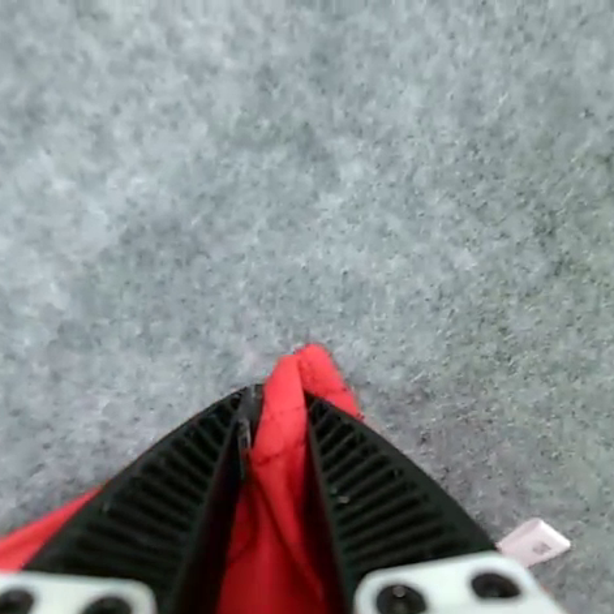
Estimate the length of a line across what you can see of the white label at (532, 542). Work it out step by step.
Physical size ≈ 1.0 cm
Edge pixels: (522, 523), (542, 561)
Size in pixels = √((542 - 522)² + (561 - 523)²) = 43 px
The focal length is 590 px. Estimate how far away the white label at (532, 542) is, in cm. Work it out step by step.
Depth = focal length × physical size / size in pixels = 590 × 1.0 / 43 = 13.7 cm
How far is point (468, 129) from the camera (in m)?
0.133
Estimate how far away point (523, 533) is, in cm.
15.0
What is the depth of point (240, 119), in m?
0.124
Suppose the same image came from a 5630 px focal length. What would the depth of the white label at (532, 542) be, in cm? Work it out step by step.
Depth = focal length × physical size / size in pixels = 5630 × 1.0 / 43 = 130.9 cm
